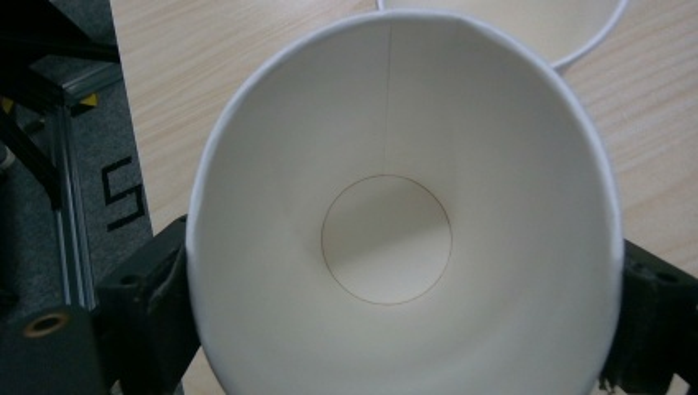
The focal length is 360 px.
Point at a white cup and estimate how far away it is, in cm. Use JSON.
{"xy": [405, 239], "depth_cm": 15.2}
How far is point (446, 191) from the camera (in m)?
0.129
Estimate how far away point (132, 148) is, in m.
1.008
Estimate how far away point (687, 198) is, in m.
0.160
